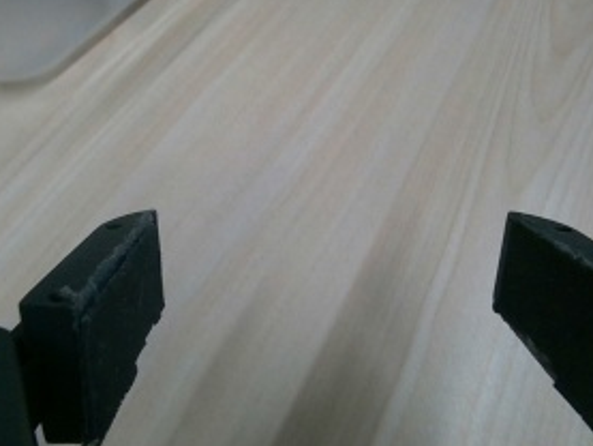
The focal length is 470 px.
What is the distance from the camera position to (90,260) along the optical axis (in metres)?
0.07

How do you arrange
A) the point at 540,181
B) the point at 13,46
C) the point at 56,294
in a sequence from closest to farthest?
the point at 56,294 → the point at 13,46 → the point at 540,181

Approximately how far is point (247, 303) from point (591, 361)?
0.09m

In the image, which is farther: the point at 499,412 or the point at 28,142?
the point at 28,142

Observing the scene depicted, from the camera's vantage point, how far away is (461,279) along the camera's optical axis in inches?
5.95

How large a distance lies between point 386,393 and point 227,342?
0.05 meters

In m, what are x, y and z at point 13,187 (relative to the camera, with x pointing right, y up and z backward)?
(-0.093, 0.012, -0.151)

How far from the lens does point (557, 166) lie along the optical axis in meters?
0.18

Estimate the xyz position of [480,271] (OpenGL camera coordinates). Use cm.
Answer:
(6.0, -1.6, -15.3)

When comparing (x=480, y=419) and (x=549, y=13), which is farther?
(x=549, y=13)

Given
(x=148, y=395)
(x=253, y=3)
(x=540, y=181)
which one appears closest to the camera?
(x=148, y=395)

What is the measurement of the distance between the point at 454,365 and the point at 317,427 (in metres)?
0.04

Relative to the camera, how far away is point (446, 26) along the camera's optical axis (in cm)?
20.7

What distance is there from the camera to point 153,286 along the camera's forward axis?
8.7cm

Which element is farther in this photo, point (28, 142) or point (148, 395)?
point (28, 142)

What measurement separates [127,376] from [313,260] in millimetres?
81

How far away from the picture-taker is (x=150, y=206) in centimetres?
15.3

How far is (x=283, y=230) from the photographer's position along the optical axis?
0.503ft

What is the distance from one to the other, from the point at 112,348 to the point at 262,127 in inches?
4.52

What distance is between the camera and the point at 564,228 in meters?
0.09

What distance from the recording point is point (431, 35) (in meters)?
0.20

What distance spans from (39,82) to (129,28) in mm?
42

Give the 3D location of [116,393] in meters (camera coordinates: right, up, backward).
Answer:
(-0.028, -0.027, -0.073)
